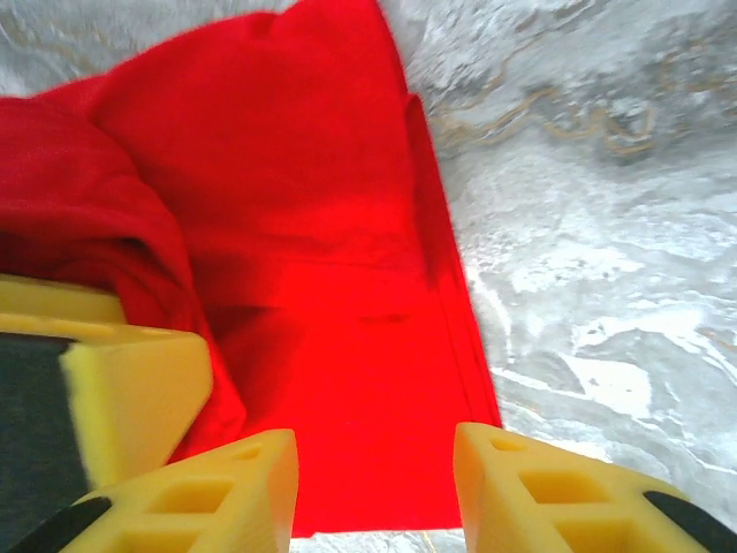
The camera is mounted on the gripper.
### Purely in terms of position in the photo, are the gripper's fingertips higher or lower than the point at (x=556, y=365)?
lower

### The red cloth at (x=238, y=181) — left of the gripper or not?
yes

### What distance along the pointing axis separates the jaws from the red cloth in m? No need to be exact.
around 0.12m

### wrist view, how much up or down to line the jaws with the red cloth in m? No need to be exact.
up 0.03m

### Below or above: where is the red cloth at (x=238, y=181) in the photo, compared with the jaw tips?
above

